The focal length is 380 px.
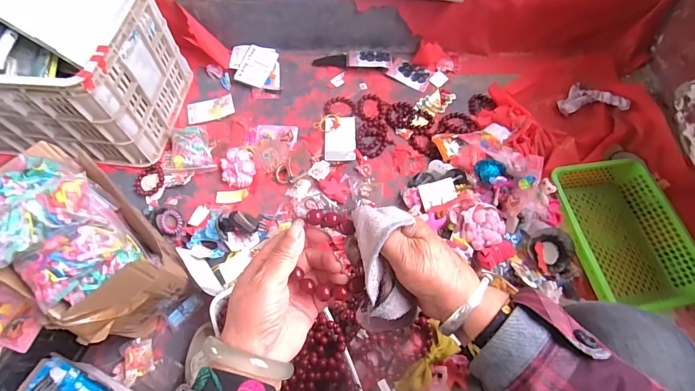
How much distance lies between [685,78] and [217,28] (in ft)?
4.233

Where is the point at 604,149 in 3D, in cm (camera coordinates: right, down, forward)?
(69.6, -12.4, 101.6)

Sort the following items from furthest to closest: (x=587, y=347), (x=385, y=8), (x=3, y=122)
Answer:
(x=385, y=8) > (x=3, y=122) > (x=587, y=347)

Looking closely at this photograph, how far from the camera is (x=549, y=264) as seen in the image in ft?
2.638

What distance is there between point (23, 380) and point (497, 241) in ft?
2.980

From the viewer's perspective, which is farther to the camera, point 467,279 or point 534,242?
point 534,242

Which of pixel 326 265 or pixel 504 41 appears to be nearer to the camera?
pixel 326 265

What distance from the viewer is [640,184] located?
88.7 centimetres

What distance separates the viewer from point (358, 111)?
1.048m

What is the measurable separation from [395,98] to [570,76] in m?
0.549

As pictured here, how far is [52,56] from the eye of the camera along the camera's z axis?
795 millimetres

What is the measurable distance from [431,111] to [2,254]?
0.940m

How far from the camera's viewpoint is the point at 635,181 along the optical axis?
89.5cm

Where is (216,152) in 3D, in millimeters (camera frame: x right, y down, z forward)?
(-345, -113, 985)

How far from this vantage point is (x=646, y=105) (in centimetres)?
106.1

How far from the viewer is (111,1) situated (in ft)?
2.748

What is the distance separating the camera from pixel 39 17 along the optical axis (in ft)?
2.459

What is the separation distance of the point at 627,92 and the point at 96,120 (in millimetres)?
1376

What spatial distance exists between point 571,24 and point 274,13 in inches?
33.34

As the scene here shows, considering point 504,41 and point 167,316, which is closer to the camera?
point 167,316

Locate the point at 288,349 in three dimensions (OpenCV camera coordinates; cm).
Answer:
(-4.9, 12.6, 30.8)

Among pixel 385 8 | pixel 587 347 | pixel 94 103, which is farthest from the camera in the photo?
pixel 385 8

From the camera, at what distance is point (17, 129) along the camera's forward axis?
2.845 feet
